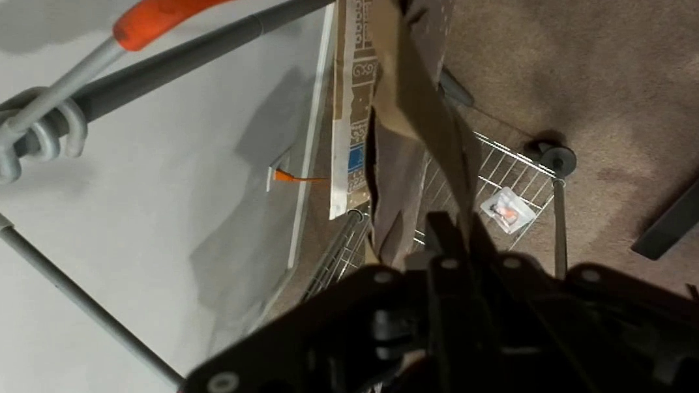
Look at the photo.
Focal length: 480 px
Distance between the point at [647, 222] and the red hook at [179, 8] please
Tell me briefly.
Answer: 1444 mm or so.
Estimate how far from the lens the red hook at [179, 8] is. Tell me briefly.
Answer: Estimated at 197 mm.
what's the real distance the point at [163, 68] to the point at [247, 195]
Tell me briefly.
Answer: ~754 mm
